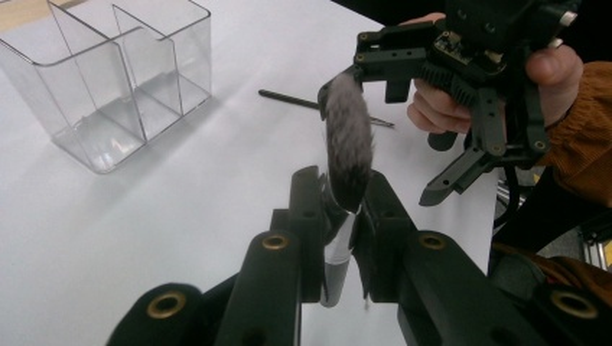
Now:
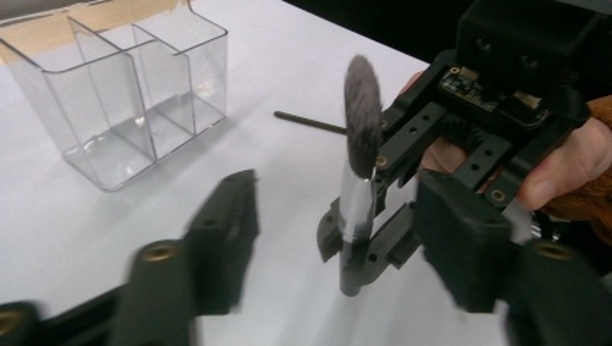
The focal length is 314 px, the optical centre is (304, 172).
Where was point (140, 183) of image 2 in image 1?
[132, 165]
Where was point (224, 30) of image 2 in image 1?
[207, 12]
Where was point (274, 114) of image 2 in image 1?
[259, 93]
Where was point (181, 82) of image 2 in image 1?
[167, 64]
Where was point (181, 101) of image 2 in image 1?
[166, 80]
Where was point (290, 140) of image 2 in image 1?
[276, 119]
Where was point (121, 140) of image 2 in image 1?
[110, 122]
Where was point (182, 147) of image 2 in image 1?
[170, 128]
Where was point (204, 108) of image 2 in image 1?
[190, 88]
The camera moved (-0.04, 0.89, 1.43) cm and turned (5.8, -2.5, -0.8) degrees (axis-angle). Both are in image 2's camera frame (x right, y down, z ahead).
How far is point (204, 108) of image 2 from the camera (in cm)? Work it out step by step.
In image 1: (190, 88)
Lens distortion: small
With the camera's turn undone = (190, 88) rotated by (-5.8, 2.5, 0.8) degrees = (208, 121)
Shift in y = 121 - 108 = 13 px
Pixels from centre = 121 - 172 = -51 px
Depth = (focal length * move down - pixels from centre * move ahead) / shift = (314 * 0.89 - (-51) * 1.43) / 13 = (279.46 - (-72.93)) / 13 = 352.39 / 13 = 27.1 cm
